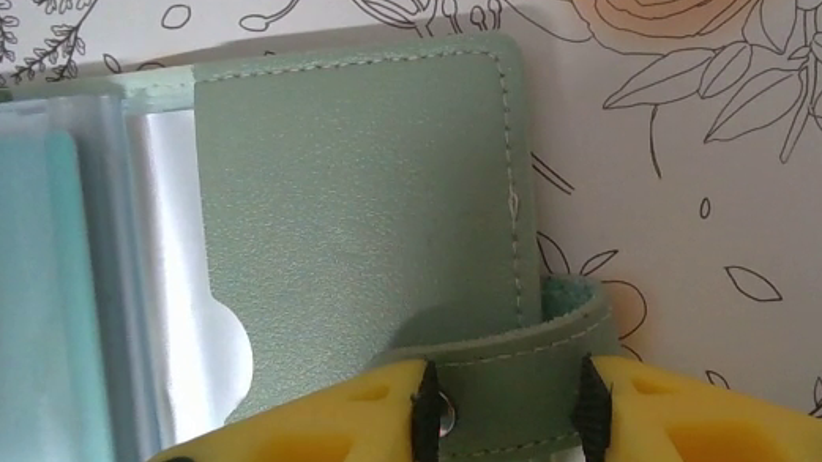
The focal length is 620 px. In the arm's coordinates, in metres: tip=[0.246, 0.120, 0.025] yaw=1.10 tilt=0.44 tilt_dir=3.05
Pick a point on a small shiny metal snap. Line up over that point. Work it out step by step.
Small shiny metal snap: at (447, 413)
Where the gripper would land: (513, 380)
Gap right in the picture ~ -0.011 m
Gap up in the picture ~ -0.005 m
Picture right, in the arm's axes = (cos(yaw), sin(yaw)) = (cos(1.10), sin(1.10)) = (0.454, 0.891)
Picture up, in the arm's axes = (-sin(yaw), cos(yaw)) = (-0.891, 0.454)
Move = gap right * picture right + gap up * picture up = -0.011 * (0.454, 0.891) + (-0.005) * (-0.891, 0.454) = (-0.001, -0.012) m
New position = tip + move = (0.246, 0.120) + (-0.001, -0.012) = (0.245, 0.108) m
Distance to move = sqrt((-0.001)**2 + (-0.012)**2) = 0.012 m
Lined up before the move (within 0.02 m)? 0.012 < 0.02, so yes
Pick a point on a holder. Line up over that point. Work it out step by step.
Holder: at (357, 185)
Where the gripper would land: (513, 380)
Gap right in the picture ~ -0.027 m
Gap up in the picture ~ 0.030 m
Picture right, in the arm's axes = (cos(yaw), sin(yaw)) = (cos(1.10), sin(1.10)) = (0.454, 0.891)
Picture up, in the arm's axes = (-sin(yaw), cos(yaw)) = (-0.891, 0.454)
Move = gap right * picture right + gap up * picture up = -0.027 * (0.454, 0.891) + 0.030 * (-0.891, 0.454) = (-0.039, -0.010) m
New position = tip + move = (0.246, 0.120) + (-0.039, -0.010) = (0.207, 0.110) m
Distance to move = sqrt((-0.039)**2 + (-0.010)**2) = 0.040 m
Lined up before the move (within 0.02 m)? 0.040 >= 0.02, so no
